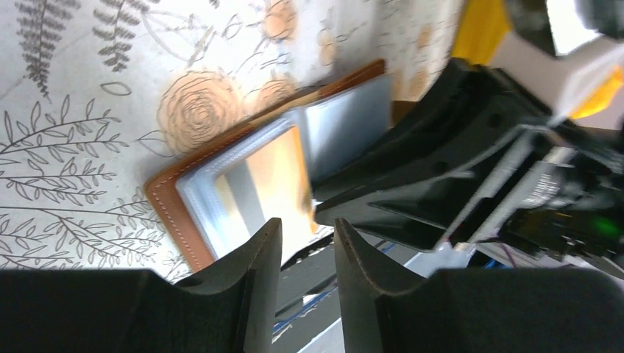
Query: The spot at (51, 168) closer than the spot at (232, 170)? True or false?
Result: True.
Query: Need depth of the spot at (226, 70) from the camera. Roughly is fine. Say it as you would aloud.
Result: Fourteen centimetres.
Query: Depth-wise, how much farther is the spot at (391, 41) than the spot at (233, 196)? Roughly is fine. Say it as you would aloud.
Result: Six centimetres.
Query: how far is it the spot at (233, 196) to the spot at (553, 174)
Roughly is fine. Say it as you would aloud.
Result: Seventeen centimetres.
